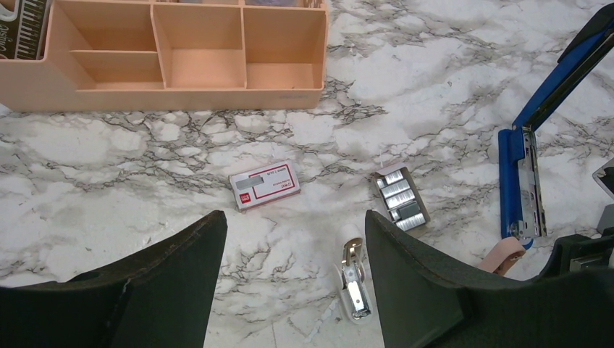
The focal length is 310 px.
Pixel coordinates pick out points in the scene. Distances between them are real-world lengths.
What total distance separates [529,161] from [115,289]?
1.414ft

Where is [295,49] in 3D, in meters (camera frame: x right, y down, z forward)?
(-0.017, -0.147, 0.359)

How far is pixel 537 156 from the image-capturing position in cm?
40.6

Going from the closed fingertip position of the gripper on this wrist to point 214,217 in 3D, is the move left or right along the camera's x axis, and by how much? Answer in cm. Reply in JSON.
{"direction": "left", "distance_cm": 3.3}

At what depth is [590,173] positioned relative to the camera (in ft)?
1.346

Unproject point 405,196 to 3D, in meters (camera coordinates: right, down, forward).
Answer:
(0.108, 0.022, 0.355)

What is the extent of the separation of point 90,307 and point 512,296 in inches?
2.72

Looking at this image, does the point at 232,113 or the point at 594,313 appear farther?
the point at 232,113

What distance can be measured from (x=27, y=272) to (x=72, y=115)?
161 mm

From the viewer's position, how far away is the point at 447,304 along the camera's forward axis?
6.1 cm

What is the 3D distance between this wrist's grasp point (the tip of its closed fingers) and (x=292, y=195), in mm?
195

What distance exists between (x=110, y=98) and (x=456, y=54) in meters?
0.430

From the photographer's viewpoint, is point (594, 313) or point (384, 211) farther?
point (384, 211)

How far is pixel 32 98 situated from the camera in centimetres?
30.4

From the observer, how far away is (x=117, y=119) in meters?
0.337

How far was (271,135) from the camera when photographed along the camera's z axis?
359mm

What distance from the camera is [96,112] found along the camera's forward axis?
1.103 ft

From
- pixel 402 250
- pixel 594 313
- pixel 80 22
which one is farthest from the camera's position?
pixel 80 22

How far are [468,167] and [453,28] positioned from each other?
0.207m

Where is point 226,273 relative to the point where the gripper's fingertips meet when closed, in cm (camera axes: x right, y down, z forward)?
(-7.7, 7.7, 16.5)

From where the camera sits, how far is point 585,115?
435 millimetres

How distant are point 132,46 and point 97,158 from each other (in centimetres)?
12.4

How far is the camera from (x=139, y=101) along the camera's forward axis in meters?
0.325

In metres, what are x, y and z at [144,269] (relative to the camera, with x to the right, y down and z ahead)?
(-0.042, 0.023, 0.079)

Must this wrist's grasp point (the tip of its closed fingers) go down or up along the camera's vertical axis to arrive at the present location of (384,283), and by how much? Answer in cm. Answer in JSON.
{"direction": "down", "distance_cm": 1.8}

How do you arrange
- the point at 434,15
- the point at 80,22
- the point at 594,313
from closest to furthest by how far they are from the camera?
the point at 594,313 → the point at 80,22 → the point at 434,15
